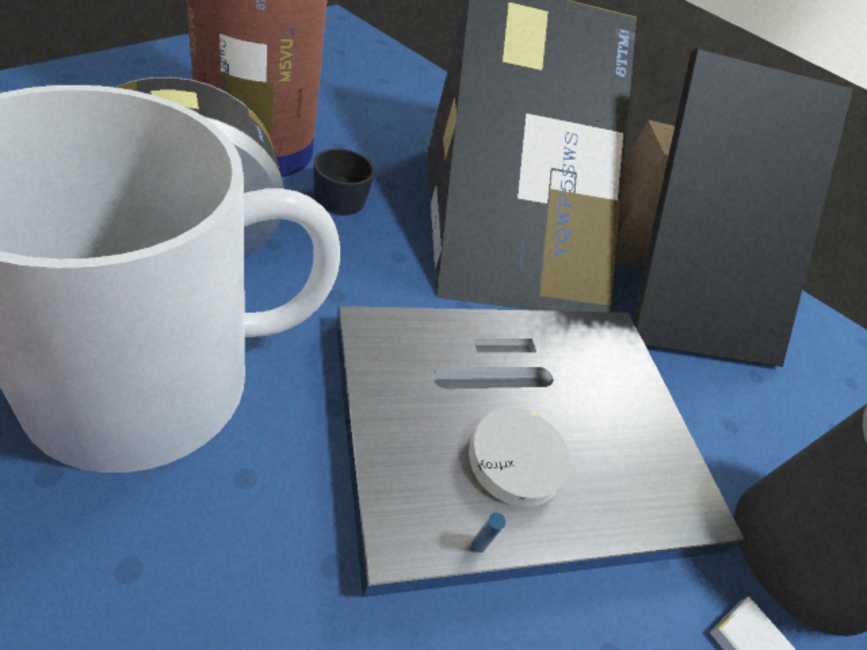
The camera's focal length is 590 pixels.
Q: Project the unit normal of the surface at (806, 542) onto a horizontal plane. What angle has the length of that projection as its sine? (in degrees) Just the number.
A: 90
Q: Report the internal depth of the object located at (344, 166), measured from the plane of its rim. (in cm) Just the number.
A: 1.8
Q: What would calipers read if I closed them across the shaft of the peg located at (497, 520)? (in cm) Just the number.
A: 0.6
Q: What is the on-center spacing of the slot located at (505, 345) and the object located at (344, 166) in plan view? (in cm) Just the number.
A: 13.9
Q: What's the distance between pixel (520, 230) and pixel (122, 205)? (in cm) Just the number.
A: 19.4
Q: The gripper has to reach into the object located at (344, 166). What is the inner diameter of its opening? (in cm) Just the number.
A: 3.1
